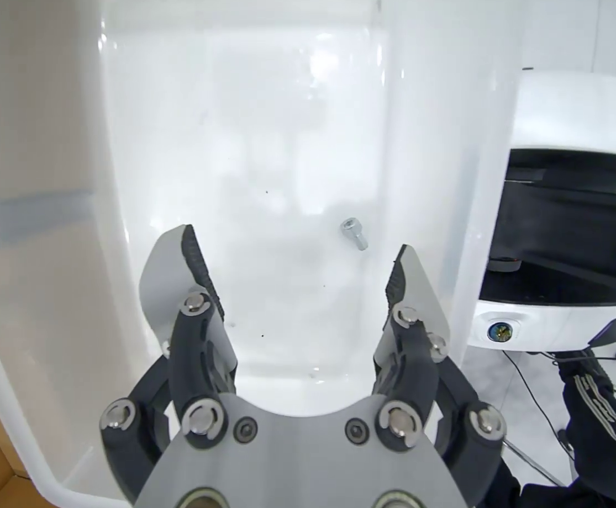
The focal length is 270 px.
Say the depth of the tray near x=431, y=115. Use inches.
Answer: 6.1 in.
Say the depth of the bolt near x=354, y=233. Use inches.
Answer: 7.0 in.
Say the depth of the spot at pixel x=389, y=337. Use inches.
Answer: 3.6 in.
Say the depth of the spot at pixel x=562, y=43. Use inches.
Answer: 19.6 in.
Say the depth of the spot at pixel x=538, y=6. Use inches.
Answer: 19.9 in.
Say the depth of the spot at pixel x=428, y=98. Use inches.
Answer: 6.0 in.
